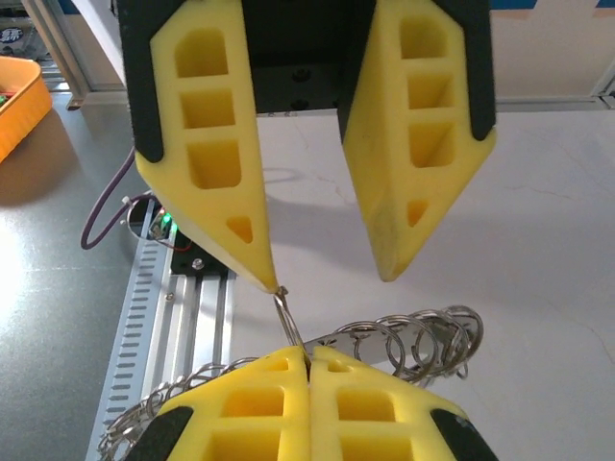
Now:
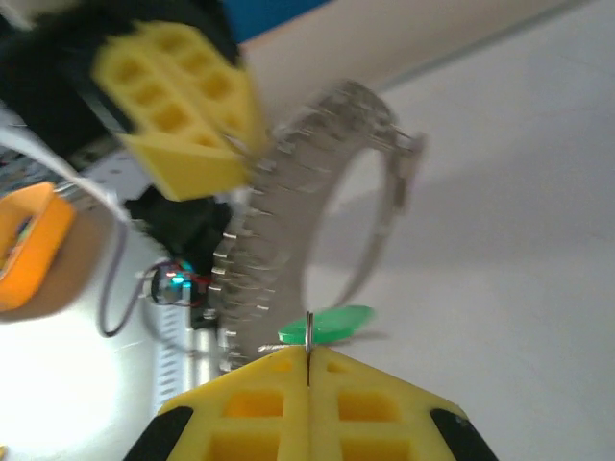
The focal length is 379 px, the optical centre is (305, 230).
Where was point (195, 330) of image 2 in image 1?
[175, 274]
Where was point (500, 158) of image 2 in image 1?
[491, 211]
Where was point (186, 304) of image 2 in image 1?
[171, 246]
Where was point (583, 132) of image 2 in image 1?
[559, 214]
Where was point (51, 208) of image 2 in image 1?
[32, 90]
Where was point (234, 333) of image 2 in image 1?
moved
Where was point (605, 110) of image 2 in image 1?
[578, 203]
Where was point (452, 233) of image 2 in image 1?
[438, 262]
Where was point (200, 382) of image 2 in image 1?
[172, 325]
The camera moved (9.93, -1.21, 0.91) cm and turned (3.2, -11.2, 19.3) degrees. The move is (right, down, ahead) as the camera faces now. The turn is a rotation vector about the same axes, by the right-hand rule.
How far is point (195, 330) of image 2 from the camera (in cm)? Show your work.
Same point in image 1: (175, 274)
Lens distortion: small
Without the rotation = (175, 274) rotated by (-3.2, 11.2, -19.3) degrees = (276, 320)
Parallax in x = 276 - 195 = 81 px
Pixels from centre = 276 - 305 = -29 px
Depth = (focal length · move right - pixels from centre · move ahead) / parallax = (379 · 9.93 - (-29) · 0.91) / 81 = (3763.47 - (-26.39)) / 81 = 3789.86 / 81 = 46.8 cm
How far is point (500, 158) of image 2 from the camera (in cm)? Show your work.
Same point in image 1: (491, 211)
Lens distortion: small
Without the rotation = (491, 211) rotated by (-3.2, 11.2, -19.3) degrees = (575, 150)
Parallax in x = 575 - 500 = 75 px
Pixels from centre = 575 - 305 = 270 px
Depth = (focal length · move right - pixels from centre · move ahead) / parallax = (379 · 9.93 - 270 · 0.91) / 75 = (3763.47 - 245.7) / 75 = 3517.77 / 75 = 46.9 cm
